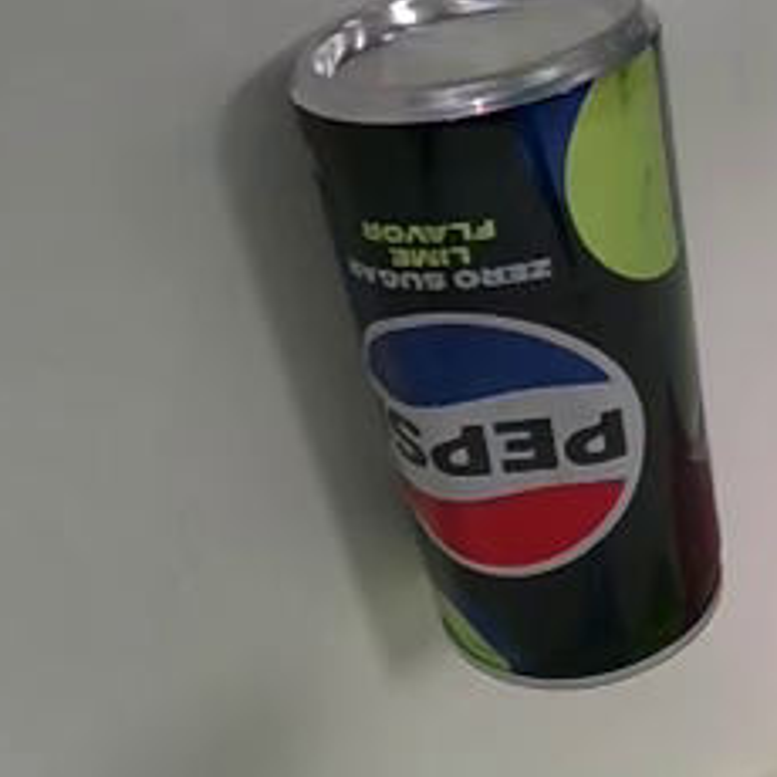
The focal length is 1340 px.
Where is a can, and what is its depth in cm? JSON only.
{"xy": [501, 207], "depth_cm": 17.2}
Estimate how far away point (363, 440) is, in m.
0.228
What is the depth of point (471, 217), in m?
0.172
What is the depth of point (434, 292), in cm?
17.9
